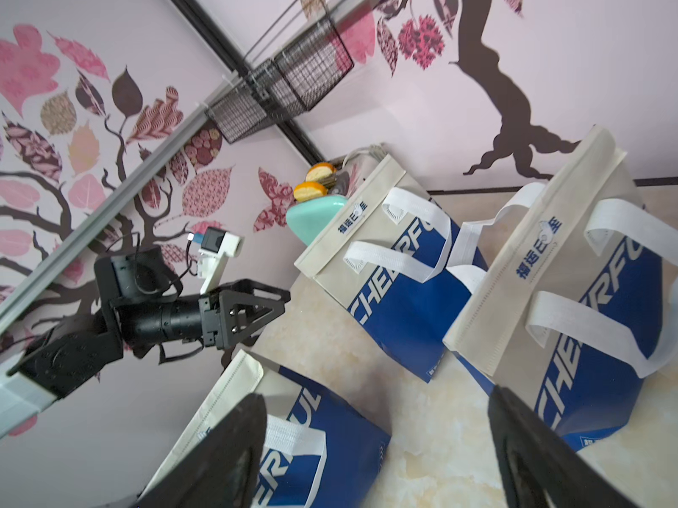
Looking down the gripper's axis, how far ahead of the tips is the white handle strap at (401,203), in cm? 29.3
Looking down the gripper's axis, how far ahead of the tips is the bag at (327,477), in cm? 12.2
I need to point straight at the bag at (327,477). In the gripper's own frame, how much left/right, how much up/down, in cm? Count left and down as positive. [5.7, 28.9]
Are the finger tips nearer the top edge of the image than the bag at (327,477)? yes
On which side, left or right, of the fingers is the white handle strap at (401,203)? right
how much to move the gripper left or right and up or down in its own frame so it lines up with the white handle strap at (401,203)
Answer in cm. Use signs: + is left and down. [-3.0, 3.4]
